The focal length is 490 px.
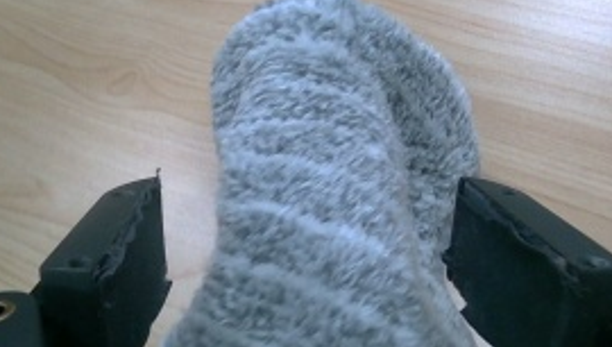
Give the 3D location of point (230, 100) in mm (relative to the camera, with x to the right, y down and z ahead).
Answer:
(-19, -18, 121)

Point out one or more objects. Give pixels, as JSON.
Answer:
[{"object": "grey knitted rolled cloth", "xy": [334, 255]}]

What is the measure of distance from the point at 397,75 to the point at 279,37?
0.096ft

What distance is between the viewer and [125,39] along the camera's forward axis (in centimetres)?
23.1

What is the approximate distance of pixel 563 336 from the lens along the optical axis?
7.2cm

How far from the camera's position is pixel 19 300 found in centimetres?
6.4

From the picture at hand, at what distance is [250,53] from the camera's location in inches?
4.51

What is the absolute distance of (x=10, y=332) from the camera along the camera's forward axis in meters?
0.058

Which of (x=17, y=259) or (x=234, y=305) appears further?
(x=17, y=259)

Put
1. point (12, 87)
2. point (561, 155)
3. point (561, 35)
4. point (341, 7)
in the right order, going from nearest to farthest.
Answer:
1. point (341, 7)
2. point (561, 155)
3. point (561, 35)
4. point (12, 87)

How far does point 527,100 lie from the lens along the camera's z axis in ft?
0.627

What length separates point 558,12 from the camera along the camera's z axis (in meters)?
0.209

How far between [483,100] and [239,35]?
109 millimetres

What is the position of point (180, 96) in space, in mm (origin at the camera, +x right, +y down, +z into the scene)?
(-55, -33, 211)

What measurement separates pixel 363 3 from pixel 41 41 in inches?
7.53

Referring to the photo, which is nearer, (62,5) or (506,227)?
(506,227)

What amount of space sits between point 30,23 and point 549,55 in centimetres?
24.3

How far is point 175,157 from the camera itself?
19.7cm
